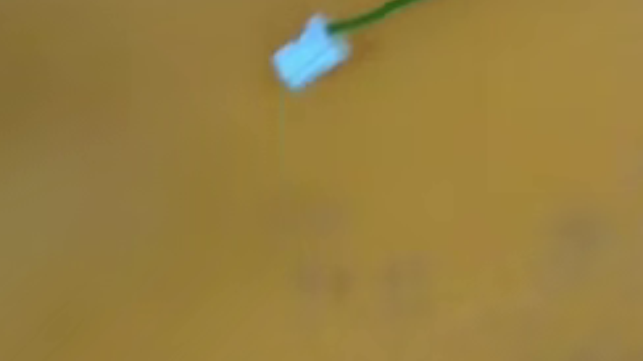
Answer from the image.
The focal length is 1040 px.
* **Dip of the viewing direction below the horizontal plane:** 66 degrees
